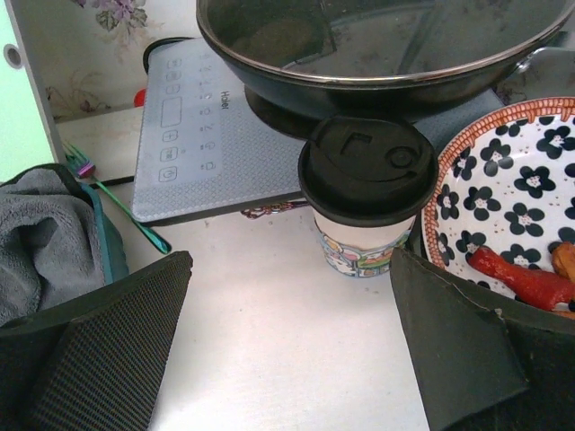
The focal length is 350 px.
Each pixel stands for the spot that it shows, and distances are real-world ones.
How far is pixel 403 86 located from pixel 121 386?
211 mm

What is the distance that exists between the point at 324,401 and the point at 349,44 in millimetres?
313

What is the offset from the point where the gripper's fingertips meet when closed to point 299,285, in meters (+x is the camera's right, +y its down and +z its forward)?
(0.014, 0.040, 0.155)

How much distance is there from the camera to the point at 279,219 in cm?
34.4

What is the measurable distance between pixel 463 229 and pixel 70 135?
0.475 metres

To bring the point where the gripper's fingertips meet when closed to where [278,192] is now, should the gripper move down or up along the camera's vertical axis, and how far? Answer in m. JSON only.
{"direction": "up", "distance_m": 0.039}

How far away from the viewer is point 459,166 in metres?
0.271

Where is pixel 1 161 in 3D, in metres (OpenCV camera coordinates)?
(-0.276, -0.054, 0.334)

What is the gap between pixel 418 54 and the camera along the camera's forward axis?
314 mm

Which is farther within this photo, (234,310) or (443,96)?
(234,310)

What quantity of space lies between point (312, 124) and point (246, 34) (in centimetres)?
10.2

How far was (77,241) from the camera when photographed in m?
0.277

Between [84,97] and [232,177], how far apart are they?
330mm

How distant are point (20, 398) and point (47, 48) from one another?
1.730 feet

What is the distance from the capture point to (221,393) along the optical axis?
264 millimetres

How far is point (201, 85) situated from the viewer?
397mm

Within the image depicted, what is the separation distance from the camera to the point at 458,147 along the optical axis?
0.265 meters

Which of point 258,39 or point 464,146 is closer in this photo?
point 464,146

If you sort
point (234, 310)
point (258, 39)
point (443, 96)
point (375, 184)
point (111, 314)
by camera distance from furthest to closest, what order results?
1. point (258, 39)
2. point (234, 310)
3. point (443, 96)
4. point (375, 184)
5. point (111, 314)

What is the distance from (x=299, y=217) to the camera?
341 mm

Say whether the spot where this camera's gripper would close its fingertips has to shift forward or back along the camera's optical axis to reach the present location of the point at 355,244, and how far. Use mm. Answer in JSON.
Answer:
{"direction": "forward", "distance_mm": 90}

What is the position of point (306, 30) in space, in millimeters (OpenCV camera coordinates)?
(17, -186, 349)

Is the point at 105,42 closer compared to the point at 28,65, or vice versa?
the point at 28,65

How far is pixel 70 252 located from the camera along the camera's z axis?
0.915 feet

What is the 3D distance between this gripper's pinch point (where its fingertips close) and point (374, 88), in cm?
13.4

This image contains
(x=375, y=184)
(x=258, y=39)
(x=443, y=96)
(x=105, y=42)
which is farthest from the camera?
(x=105, y=42)

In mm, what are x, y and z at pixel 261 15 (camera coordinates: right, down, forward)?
(-28, -197, 340)
